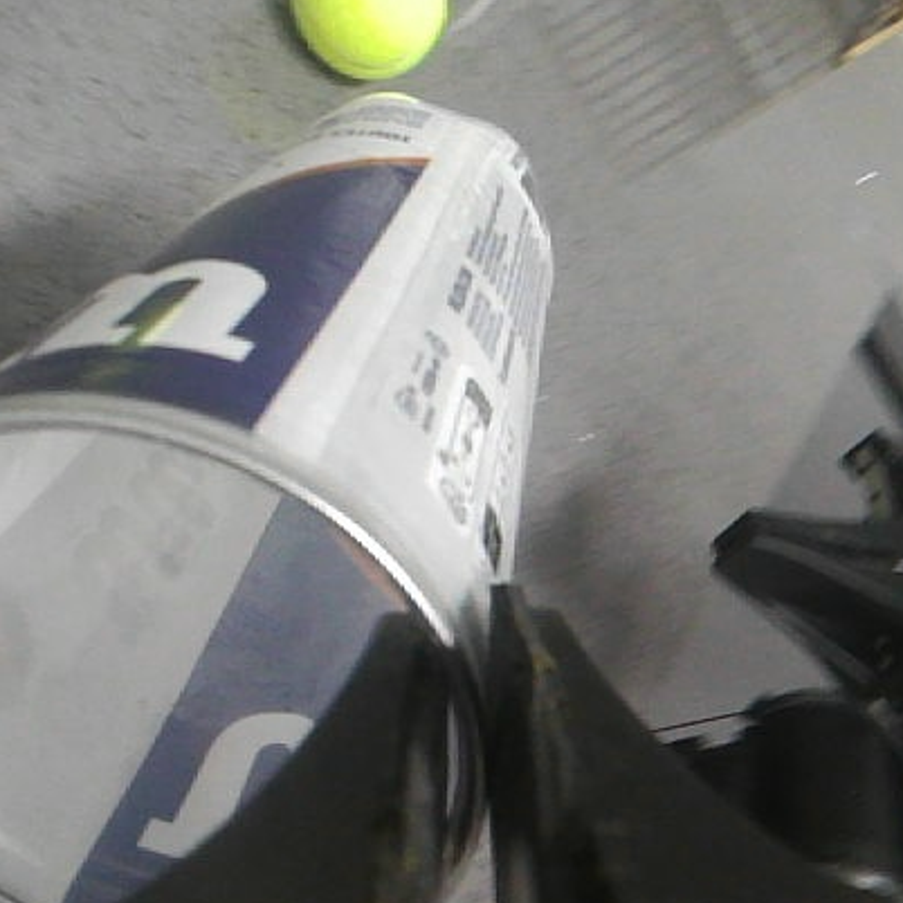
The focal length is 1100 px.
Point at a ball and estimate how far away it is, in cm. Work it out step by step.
Location: (367, 3)
Endpoints: (293, 13), (445, 13)
Size in the image = 445 - 293 = 152 px
True size ≈ 6.6 cm
Distance = focal length × true size / size in the image = 1100 × 6.6 / 152 = 47.8 cm
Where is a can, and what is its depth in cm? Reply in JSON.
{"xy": [73, 609], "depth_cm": 16.5}
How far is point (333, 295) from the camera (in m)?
0.138
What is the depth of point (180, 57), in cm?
43.2
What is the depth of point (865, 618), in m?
0.340
